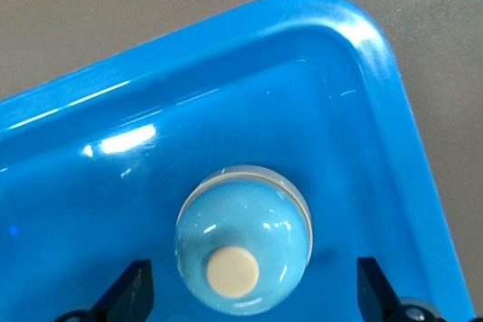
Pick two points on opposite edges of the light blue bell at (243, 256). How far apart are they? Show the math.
Actual size ≈ 6.2 cm
Edge pixels: (243, 165), (243, 315)
Size in the image = 315 - 165 = 150 px
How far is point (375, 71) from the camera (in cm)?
12.8
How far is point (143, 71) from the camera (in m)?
0.132
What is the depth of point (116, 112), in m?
0.152
